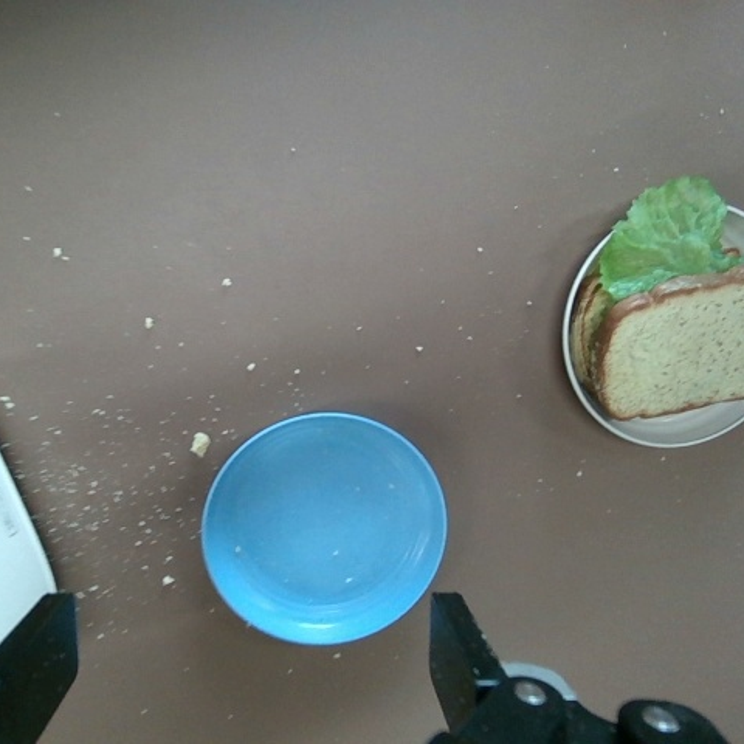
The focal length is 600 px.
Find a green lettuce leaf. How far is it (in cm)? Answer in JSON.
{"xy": [668, 236], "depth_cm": 45.1}
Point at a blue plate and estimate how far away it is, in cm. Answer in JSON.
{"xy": [324, 523], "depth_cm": 50.1}
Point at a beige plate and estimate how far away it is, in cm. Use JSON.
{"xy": [693, 427], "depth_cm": 50.8}
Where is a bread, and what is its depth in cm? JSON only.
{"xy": [685, 344], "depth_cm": 45.8}
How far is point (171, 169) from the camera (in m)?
0.454
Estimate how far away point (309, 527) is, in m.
0.501
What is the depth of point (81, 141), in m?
0.446
